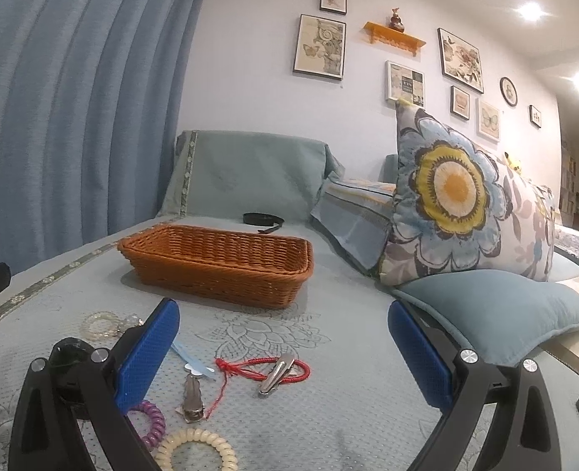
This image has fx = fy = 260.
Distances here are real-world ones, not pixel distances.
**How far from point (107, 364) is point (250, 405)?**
~0.151 meters

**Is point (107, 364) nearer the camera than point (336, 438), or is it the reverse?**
Point (107, 364)

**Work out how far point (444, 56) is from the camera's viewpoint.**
~1.288 meters

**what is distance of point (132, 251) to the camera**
~0.305 meters

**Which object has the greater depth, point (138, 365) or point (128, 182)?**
Point (128, 182)

